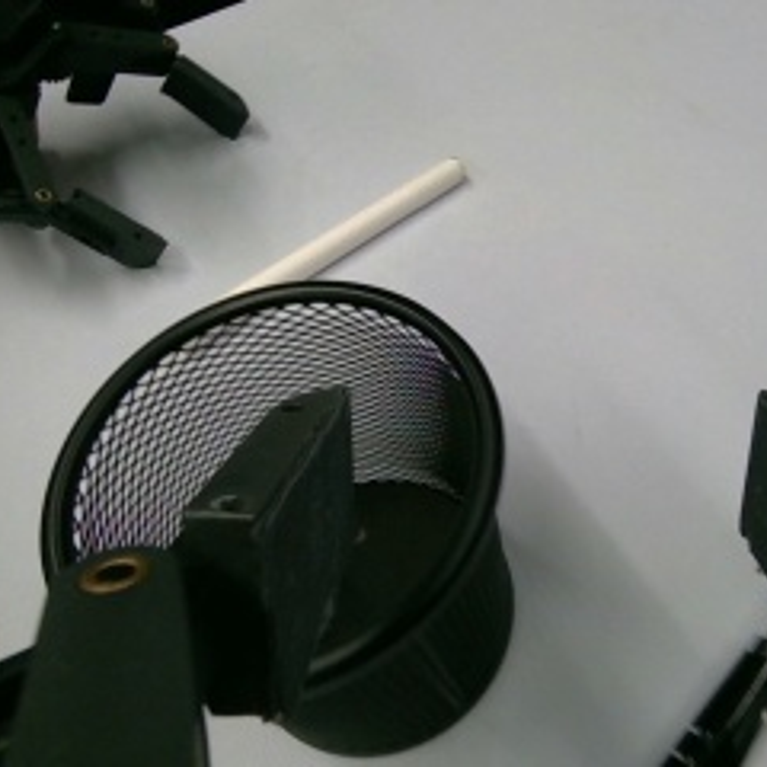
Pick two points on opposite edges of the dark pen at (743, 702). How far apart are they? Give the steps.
Physical size ≈ 1.4 cm
Endpoints: (722, 687), (766, 719)
Size in the image = √((766 - 722)² + (719 - 687)²) = 54 px
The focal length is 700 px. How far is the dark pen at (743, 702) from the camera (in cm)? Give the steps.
Depth = focal length · physical size / size in the image = 700 · 1.4 / 54 = 18.1 cm
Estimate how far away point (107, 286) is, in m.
0.306
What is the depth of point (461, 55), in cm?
38.2
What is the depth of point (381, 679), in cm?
14.7
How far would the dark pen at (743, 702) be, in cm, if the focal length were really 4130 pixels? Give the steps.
Depth = focal length · physical size / size in the image = 4130 · 1.4 / 54 = 107.1 cm
